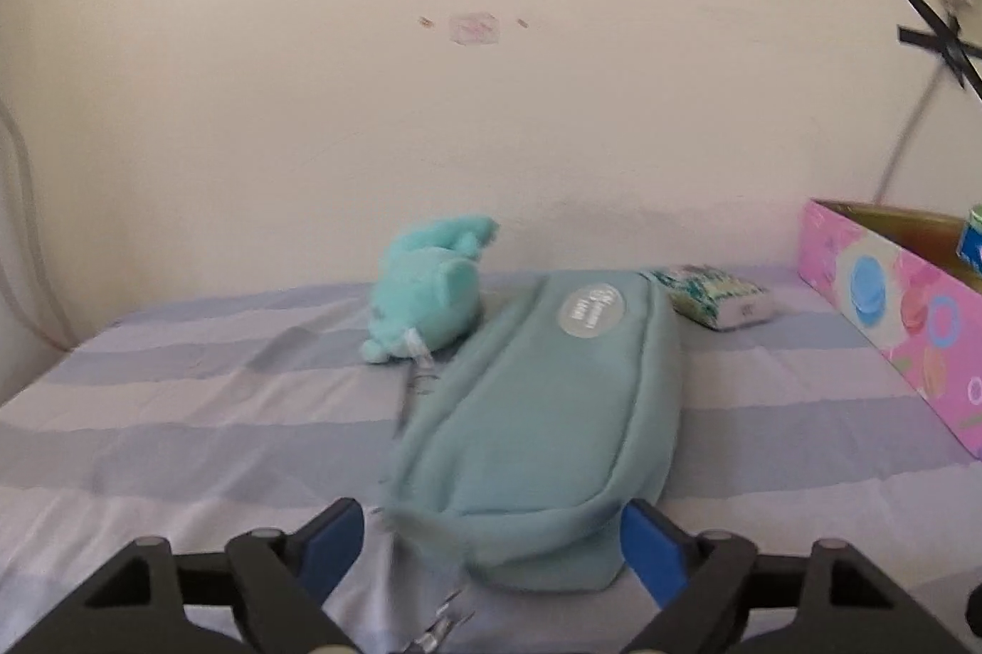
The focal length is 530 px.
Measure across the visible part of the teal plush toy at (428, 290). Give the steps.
Real size ≈ 6.1 cm
Edges: (377, 280), (479, 300)
Size in pixels = √((479 - 377)² + (300 - 280)²) = 104 px
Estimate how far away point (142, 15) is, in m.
0.323
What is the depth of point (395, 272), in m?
0.296
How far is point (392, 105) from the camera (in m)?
0.388
